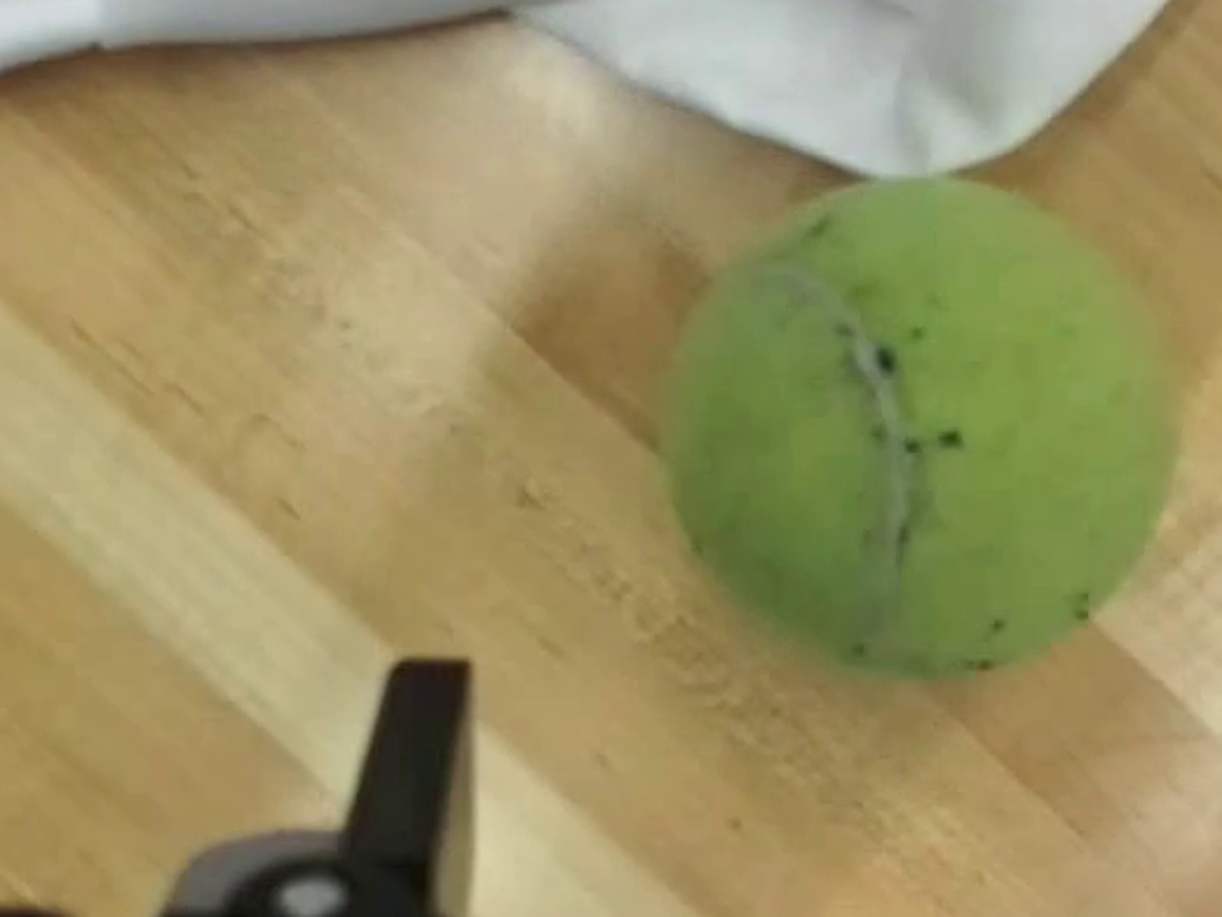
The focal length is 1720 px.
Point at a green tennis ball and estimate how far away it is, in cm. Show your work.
Location: (913, 411)
Edge pixels: (711, 293), (1136, 556)
Size in the image = sqrt((1136 - 711)**2 + (556 - 293)**2) = 500 px
Actual size ~ 5.9 cm
Depth = focal length * actual size / size in the image = 1720 * 5.9 / 500 = 20.3 cm
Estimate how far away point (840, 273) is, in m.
0.196
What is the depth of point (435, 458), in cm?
27.0
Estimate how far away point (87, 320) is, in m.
0.273
